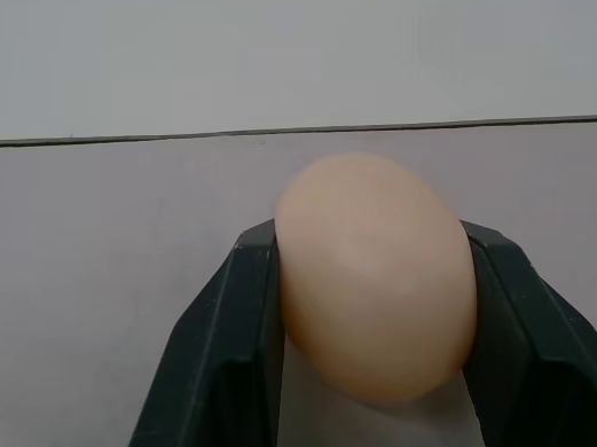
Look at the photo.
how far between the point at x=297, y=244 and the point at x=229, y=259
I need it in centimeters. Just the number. 1.2
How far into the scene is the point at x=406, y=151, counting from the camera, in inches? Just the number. 5.1
